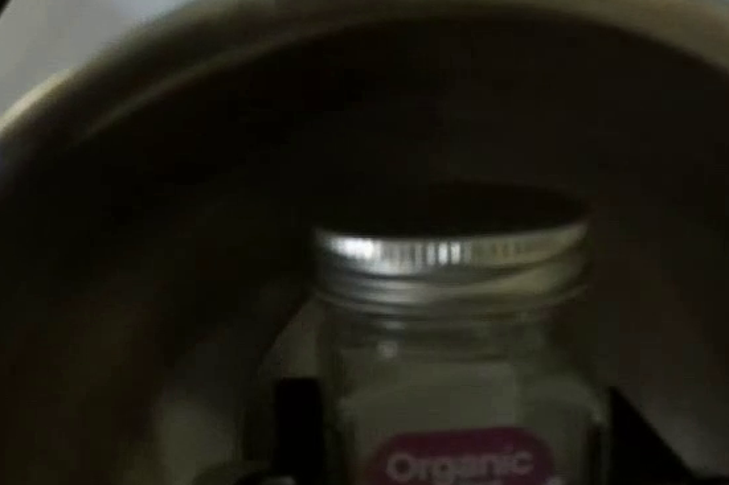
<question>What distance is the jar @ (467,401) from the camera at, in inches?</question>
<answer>5 in.</answer>
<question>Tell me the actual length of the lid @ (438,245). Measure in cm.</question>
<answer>4 cm.</answer>
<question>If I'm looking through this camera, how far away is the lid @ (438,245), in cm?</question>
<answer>13 cm.</answer>
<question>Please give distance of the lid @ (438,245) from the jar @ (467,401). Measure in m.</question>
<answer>0.02 m.</answer>
